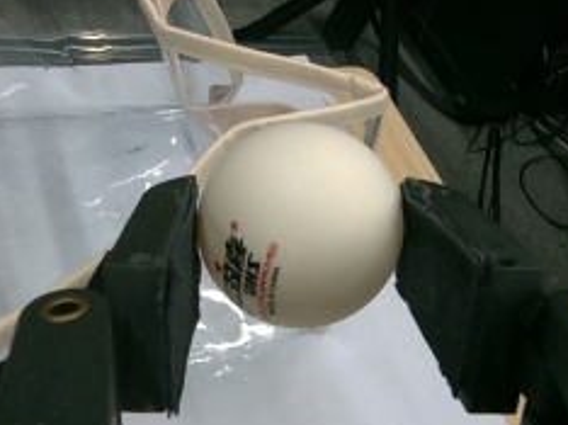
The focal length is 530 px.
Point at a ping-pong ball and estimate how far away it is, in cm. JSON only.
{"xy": [302, 217], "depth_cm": 8.4}
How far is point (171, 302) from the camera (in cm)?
7.4
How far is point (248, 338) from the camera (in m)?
0.346
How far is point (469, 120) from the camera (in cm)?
159.2
